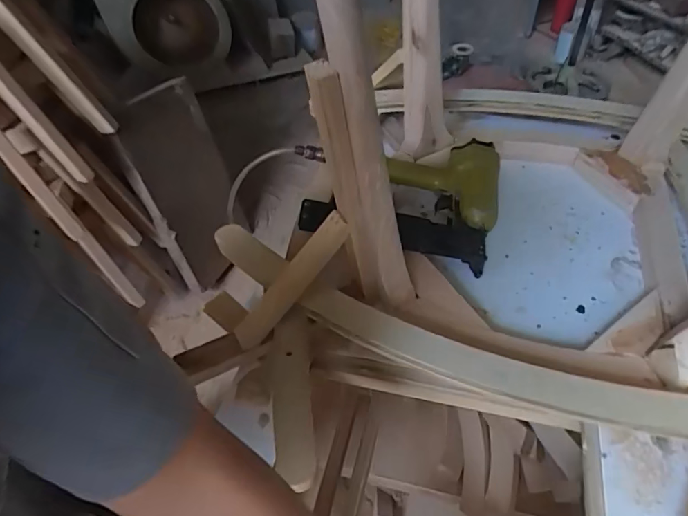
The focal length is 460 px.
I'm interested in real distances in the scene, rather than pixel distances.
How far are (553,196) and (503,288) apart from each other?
9.24 inches

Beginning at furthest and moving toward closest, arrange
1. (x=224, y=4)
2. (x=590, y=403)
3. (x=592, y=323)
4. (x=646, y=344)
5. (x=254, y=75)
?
(x=254, y=75) > (x=224, y=4) > (x=592, y=323) > (x=646, y=344) > (x=590, y=403)

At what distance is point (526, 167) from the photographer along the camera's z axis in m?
0.847

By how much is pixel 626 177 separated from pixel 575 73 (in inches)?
76.93

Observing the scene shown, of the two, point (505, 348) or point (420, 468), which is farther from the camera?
point (420, 468)

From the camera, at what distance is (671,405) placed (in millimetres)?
456

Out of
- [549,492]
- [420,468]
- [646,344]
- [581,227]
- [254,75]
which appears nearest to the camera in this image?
[646,344]

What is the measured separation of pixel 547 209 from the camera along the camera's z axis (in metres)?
0.764

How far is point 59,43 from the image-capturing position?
3.652 feet

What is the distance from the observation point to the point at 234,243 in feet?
2.144

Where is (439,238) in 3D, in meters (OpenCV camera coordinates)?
(0.144, -0.030, 0.682)

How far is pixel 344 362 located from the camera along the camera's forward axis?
0.623 m

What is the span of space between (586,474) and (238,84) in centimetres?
232.8

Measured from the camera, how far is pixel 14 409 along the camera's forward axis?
0.690ft

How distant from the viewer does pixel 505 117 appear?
909 mm

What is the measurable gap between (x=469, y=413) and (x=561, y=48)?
2.285 metres

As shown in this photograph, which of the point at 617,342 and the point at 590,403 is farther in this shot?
the point at 617,342

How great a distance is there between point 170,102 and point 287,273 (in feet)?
3.716

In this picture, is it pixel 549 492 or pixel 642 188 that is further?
pixel 549 492

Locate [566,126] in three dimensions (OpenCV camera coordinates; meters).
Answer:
(0.454, -0.269, 0.895)

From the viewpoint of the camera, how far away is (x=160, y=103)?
149.7 centimetres

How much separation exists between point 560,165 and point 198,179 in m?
1.184

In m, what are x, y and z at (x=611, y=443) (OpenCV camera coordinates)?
(0.315, 0.219, 0.513)
